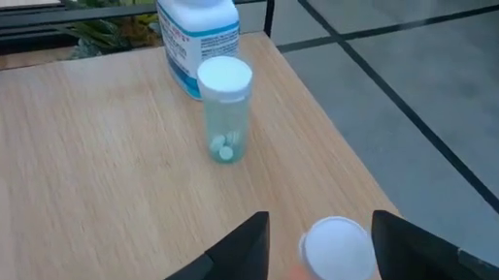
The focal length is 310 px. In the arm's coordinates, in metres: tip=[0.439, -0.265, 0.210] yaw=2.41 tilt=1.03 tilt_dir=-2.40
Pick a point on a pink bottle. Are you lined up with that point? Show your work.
Pink bottle: pixel (324, 264)
Where the gripper would land if lowered vertically: (321, 234)
Gap right in the picture ≈ 0.001 m
Gap up in the picture ≈ -0.010 m
Picture right, in the arm's axes = (cos(yaw), sin(yaw)) = (cos(2.41), sin(2.41)) = (-0.744, 0.668)
Picture up, in the arm's axes = (-sin(yaw), cos(yaw)) = (-0.668, -0.744)
Move = gap right × picture right + gap up × picture up = 0.001 × (-0.744, 0.668) + (-0.010) × (-0.668, -0.744) = (0.006, 0.008) m
Goal = tip + move = (0.439, -0.265) + (0.006, 0.008) = (0.445, -0.257) m
Distance to move = √(0.006² + 0.008²) = 0.010 m
Lined up (within 0.02 m)? 0.010 < 0.02, so yes
